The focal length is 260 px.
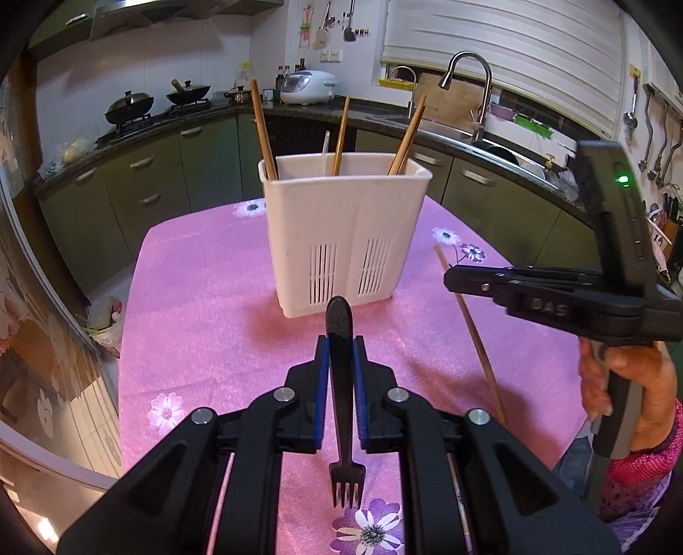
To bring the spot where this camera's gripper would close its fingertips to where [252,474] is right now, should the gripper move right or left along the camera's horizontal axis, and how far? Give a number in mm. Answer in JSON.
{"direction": "left", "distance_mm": 20}

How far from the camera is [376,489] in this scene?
158mm

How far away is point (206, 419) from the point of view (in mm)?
63

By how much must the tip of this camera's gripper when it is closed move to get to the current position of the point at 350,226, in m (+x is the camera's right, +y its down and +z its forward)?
(0.009, -0.079, 0.084)

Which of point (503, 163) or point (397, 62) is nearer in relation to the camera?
point (503, 163)

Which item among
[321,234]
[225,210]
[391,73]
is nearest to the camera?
[321,234]

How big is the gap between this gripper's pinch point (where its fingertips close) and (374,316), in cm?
16.5

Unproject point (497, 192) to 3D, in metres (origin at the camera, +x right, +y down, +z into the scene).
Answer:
(0.516, -0.284, 0.710)

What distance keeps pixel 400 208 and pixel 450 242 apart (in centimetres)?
24.0

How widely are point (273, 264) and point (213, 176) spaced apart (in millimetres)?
1523

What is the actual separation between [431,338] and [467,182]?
709mm

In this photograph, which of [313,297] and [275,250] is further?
[313,297]

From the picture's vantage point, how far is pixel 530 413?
199 millimetres

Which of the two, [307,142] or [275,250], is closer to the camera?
[275,250]

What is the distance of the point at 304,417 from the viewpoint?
2.83 inches

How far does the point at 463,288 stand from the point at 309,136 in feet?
3.750

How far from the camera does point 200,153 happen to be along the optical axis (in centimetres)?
124.3

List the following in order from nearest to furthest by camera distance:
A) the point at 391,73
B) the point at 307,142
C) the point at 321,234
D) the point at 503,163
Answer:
the point at 321,234 → the point at 503,163 → the point at 307,142 → the point at 391,73

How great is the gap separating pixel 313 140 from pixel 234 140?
65.7cm

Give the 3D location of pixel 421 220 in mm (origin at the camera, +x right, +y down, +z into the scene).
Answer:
(153, -110, 462)

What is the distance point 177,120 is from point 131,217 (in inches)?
23.01

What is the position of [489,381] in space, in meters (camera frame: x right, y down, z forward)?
(0.161, 0.108, 0.233)

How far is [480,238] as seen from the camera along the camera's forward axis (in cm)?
43.9

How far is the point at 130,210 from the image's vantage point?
1.055 meters

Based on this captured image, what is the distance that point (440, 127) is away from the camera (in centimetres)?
104.6

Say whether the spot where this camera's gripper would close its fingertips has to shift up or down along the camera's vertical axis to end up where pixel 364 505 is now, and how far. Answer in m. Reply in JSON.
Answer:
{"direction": "down", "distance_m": 0.139}

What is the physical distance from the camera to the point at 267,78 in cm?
151.0
